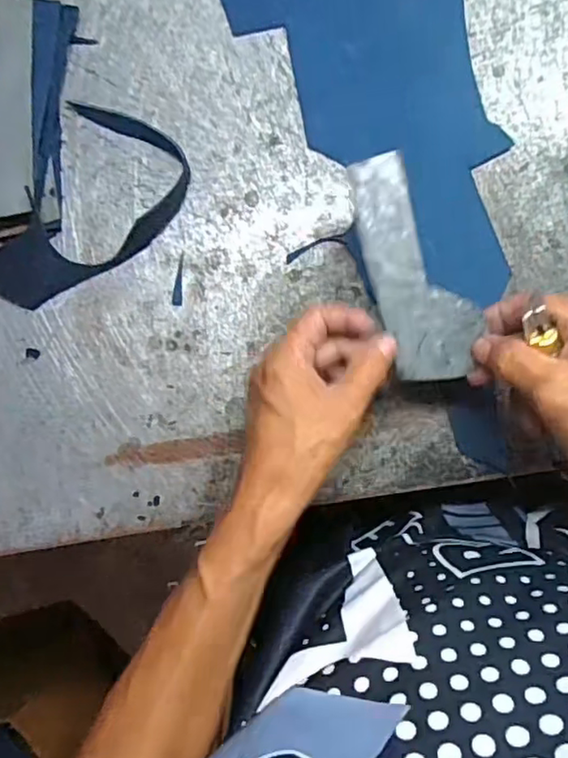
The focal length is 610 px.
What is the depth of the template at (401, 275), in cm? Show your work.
Edge pixels: (381, 153), (450, 380)
True span ≈ 14.0 cm
Span in pixels = √((450 - 381)² + (380 - 153)²) = 237 px
Distance = focal length · true span / span in pixels = 610 · 14.0 / 237 = 36.0 cm
